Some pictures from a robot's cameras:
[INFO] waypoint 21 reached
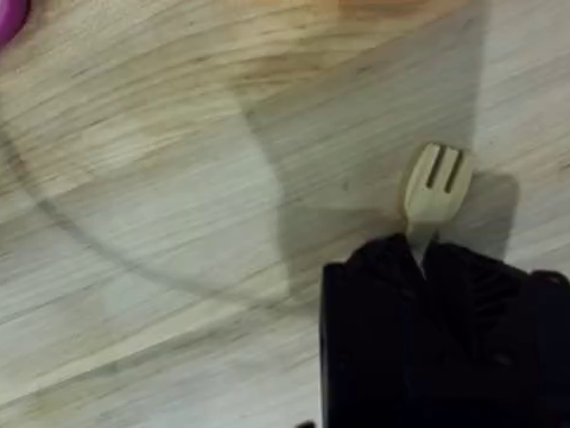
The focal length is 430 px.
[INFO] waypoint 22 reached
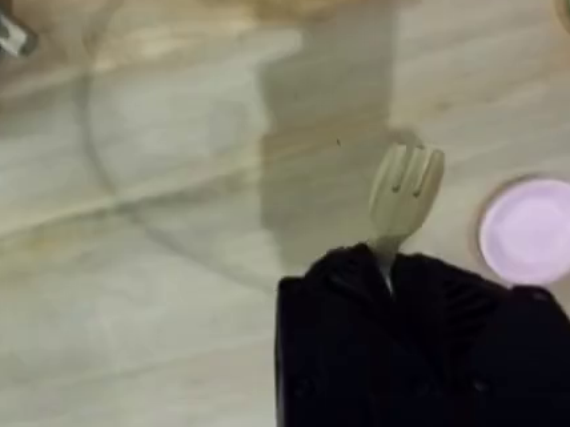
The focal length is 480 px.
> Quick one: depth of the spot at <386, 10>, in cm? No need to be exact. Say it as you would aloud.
thirty-two centimetres
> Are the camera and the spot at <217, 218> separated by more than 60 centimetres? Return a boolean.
false
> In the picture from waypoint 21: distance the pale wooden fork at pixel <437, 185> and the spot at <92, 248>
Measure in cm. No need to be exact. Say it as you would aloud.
seventeen centimetres
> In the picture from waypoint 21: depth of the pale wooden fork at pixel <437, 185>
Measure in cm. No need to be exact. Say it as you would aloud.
twenty centimetres
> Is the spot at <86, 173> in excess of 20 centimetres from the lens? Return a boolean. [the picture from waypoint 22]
true
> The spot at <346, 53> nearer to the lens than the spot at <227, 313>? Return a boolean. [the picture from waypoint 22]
true
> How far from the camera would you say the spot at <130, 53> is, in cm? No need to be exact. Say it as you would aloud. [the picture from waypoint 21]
eighteen centimetres
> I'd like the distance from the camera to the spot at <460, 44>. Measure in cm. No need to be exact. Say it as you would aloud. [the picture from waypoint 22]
thirty-two centimetres
